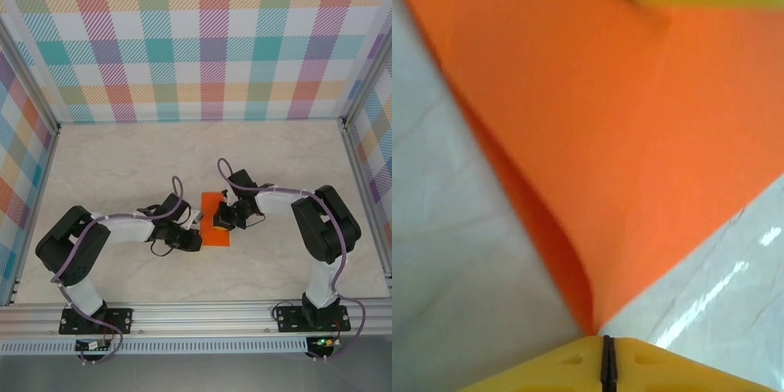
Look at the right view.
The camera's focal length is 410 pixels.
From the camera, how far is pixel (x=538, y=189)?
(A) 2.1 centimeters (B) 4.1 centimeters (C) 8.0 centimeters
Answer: (C) 8.0 centimeters
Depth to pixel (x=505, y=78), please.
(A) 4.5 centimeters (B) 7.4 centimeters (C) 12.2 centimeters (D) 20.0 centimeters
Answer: (B) 7.4 centimeters
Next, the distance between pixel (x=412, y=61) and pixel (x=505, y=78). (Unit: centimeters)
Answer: 1.5 centimeters
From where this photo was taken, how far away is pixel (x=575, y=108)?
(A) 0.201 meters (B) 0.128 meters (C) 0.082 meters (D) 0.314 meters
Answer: (C) 0.082 meters
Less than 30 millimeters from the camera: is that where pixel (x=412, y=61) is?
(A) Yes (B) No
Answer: (B) No
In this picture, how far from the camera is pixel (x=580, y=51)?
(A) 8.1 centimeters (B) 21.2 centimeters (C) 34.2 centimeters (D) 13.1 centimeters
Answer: (A) 8.1 centimeters
